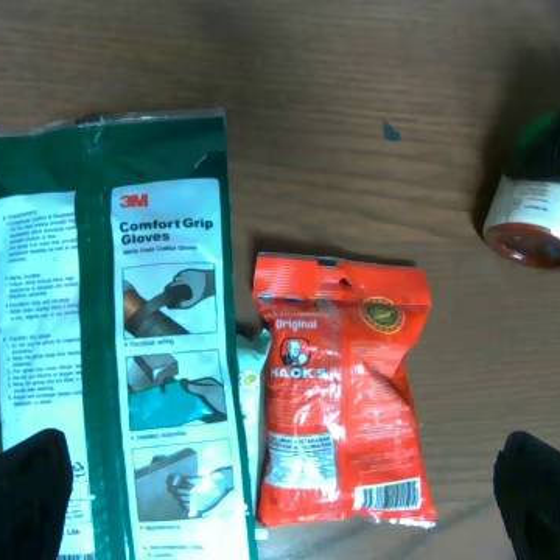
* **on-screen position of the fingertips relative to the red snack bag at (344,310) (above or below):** Below
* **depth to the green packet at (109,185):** 28.2cm
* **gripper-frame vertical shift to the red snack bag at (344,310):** Down 7.6cm
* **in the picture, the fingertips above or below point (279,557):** Above
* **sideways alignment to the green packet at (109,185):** Left 9.6cm
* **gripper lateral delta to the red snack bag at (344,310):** Right 3.8cm
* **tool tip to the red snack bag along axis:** 19.2cm
